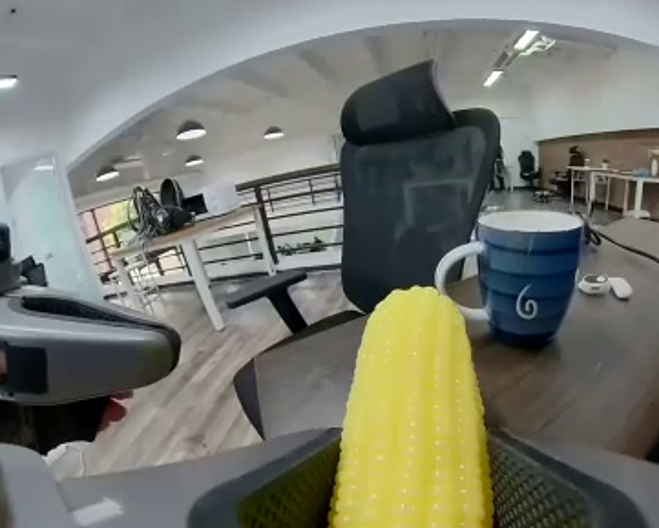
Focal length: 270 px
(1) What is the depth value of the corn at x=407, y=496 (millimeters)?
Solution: about 64 millimeters
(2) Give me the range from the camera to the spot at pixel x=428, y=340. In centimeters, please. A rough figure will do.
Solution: about 11 centimeters
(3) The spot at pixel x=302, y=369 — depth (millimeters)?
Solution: about 221 millimeters
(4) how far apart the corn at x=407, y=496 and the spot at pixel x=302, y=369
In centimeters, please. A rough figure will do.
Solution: about 16 centimeters
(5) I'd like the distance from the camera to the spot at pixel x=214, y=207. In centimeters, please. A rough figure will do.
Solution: about 233 centimeters
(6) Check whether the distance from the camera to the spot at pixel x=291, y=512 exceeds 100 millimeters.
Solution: no
